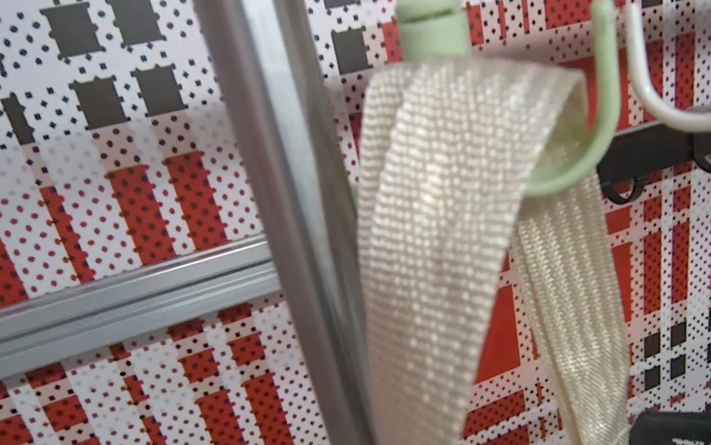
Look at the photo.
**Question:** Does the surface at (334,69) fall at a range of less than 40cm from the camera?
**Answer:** Yep

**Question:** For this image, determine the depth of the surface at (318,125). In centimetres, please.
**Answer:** 10.0cm

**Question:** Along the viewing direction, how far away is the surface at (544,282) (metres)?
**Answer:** 0.155m

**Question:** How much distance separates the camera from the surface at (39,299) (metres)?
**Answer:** 0.300m

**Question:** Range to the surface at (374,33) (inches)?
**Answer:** 13.2in

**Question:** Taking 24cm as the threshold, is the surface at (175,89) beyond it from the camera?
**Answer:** Yep

